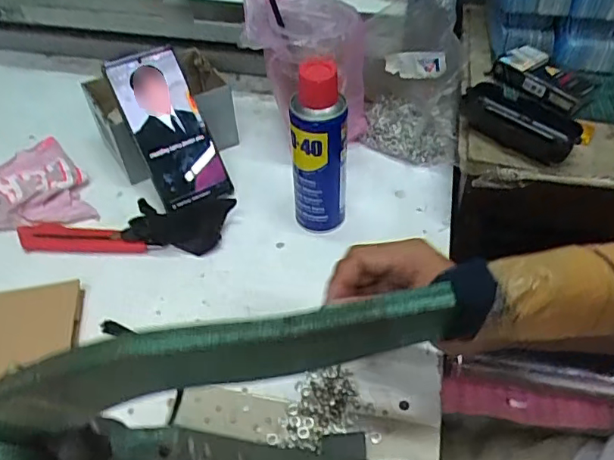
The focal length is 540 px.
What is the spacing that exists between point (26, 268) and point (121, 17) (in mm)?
360

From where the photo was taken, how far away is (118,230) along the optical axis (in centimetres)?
56.8

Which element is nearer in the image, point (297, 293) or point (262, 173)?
point (297, 293)

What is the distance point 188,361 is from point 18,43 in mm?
830

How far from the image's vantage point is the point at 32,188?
599 millimetres

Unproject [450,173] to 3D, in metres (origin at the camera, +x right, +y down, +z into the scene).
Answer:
(0.160, -0.063, 0.600)

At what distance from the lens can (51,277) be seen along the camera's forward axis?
54.2 centimetres

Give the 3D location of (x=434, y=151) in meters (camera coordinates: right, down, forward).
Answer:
(0.147, -0.091, 0.623)

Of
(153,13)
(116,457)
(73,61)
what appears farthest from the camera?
(73,61)

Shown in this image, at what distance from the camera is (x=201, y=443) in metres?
0.250

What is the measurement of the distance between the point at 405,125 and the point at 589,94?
196 mm

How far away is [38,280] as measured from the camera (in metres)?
0.545

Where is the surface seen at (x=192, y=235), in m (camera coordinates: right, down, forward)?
(-0.115, 0.006, 0.554)

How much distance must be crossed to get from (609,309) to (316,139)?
0.321 m

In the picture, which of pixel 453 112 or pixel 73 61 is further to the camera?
pixel 73 61

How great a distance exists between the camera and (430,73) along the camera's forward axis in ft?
1.948

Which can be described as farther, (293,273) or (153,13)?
(153,13)

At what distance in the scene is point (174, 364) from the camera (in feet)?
0.629

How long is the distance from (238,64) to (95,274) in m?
0.396

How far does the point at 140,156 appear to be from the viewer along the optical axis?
58.1 centimetres

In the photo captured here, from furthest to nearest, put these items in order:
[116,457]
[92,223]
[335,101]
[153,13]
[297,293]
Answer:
[153,13] → [92,223] → [297,293] → [335,101] → [116,457]

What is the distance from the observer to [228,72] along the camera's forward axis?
77.9 centimetres

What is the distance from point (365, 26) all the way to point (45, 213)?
40.0cm
